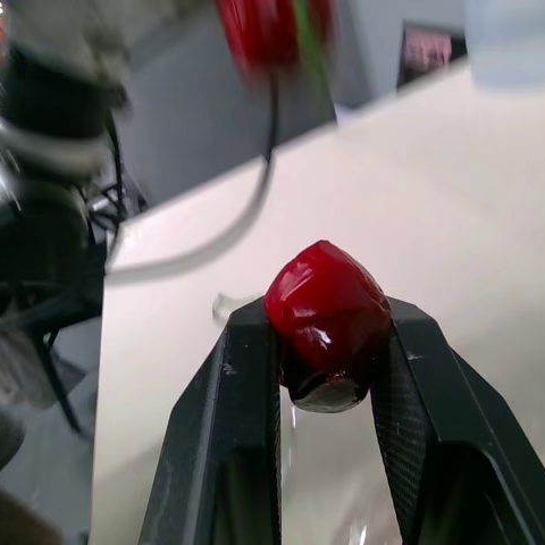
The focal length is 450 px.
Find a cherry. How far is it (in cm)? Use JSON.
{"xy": [325, 308], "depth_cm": 7.4}
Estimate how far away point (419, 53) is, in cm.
98.1
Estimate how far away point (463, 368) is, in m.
0.07
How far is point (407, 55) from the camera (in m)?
1.03
